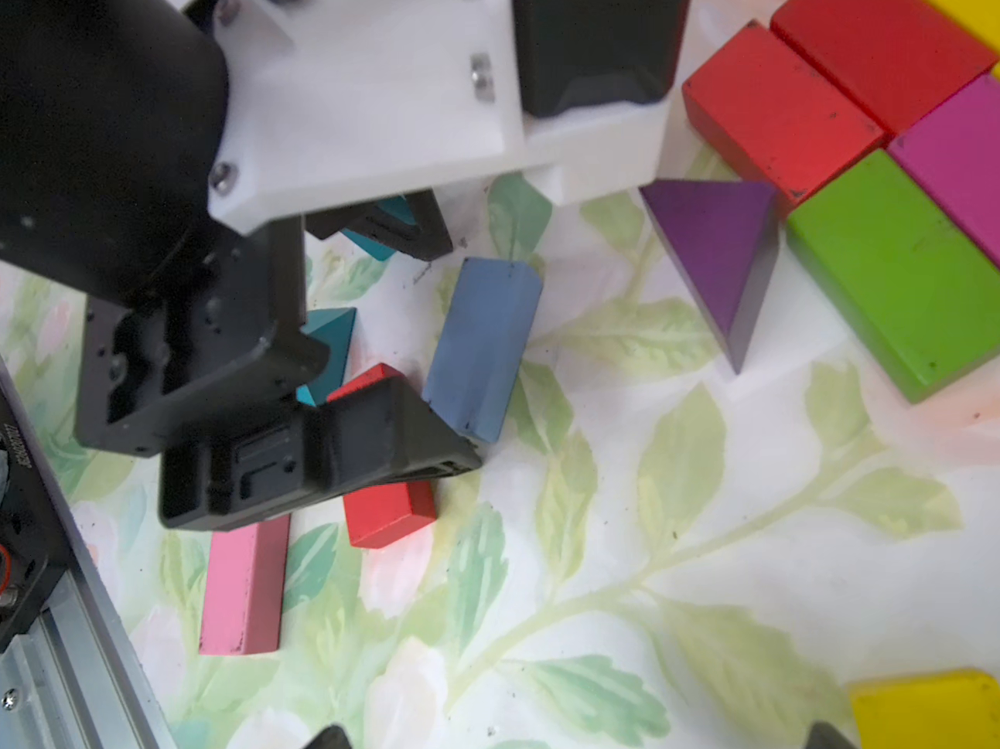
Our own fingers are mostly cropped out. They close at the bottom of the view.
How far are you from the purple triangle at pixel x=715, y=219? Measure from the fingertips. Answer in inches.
approx. 4.9 in
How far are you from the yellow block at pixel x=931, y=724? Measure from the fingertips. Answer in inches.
approx. 3.2 in
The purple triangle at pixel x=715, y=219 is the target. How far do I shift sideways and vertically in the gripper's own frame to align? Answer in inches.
right by 1.4 in, then up by 3.0 in
